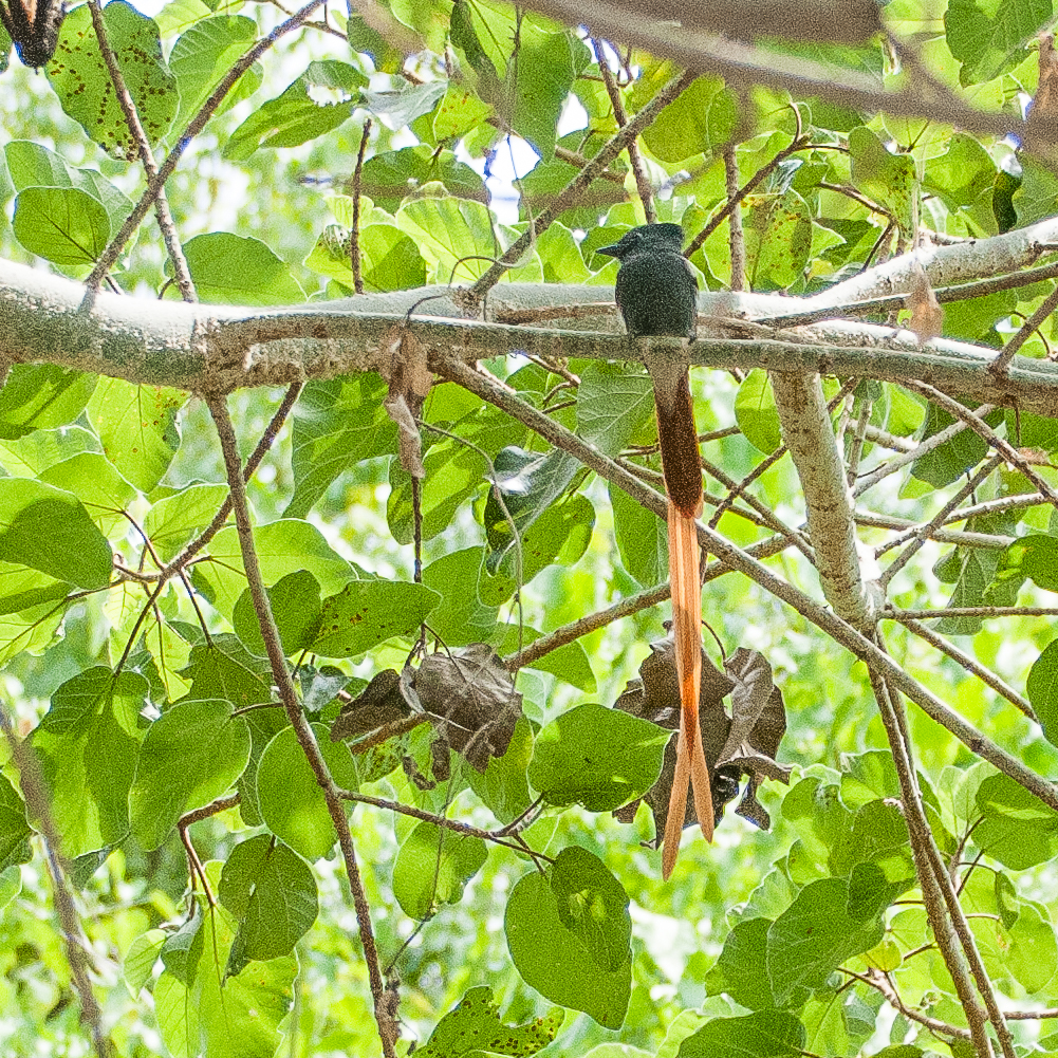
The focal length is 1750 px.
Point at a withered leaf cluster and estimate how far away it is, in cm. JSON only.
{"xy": [720, 730], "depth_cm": 104.5}
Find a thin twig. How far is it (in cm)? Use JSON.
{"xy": [302, 725], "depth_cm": 90.4}
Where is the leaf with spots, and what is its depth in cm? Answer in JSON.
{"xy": [370, 616], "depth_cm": 95.1}
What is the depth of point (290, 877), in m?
0.986
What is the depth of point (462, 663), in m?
0.974
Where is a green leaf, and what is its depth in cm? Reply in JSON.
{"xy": [92, 757], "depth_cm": 98.7}
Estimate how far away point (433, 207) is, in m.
1.067
